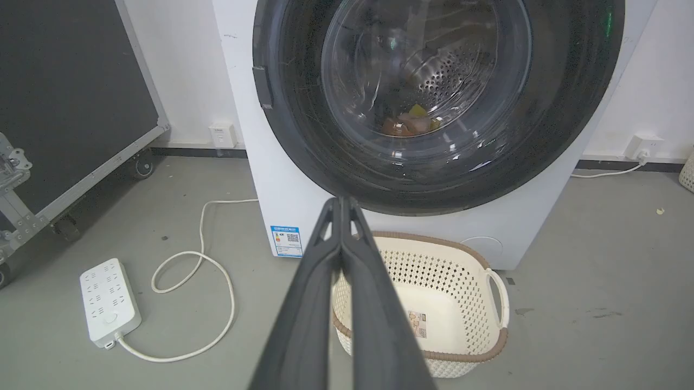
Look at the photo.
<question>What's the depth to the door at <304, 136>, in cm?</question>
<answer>45.0</answer>
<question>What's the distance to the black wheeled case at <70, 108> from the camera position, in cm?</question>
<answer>72.5</answer>
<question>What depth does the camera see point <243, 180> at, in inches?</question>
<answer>41.5</answer>
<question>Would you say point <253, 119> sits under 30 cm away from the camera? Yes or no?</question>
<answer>No</answer>
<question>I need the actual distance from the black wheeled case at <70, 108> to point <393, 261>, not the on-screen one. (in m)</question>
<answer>0.998</answer>
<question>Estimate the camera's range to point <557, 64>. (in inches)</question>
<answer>13.8</answer>
